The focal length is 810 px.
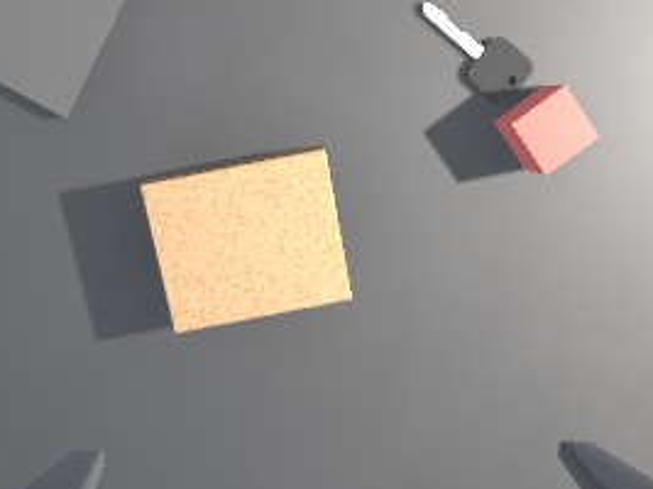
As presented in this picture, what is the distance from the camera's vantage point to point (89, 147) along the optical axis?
1.194 feet

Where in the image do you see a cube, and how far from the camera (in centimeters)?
(546, 128), 35.2 centimeters

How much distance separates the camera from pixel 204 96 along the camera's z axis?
1.195 feet

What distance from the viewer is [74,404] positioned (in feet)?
1.262

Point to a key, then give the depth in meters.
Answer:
(487, 59), 0.368 meters

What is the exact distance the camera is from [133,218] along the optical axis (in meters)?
0.371

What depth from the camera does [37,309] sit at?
37.5 cm

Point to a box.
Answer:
[248,238]

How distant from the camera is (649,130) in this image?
38.4cm

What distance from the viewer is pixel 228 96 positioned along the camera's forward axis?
0.365m

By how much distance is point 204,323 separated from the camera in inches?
14.07
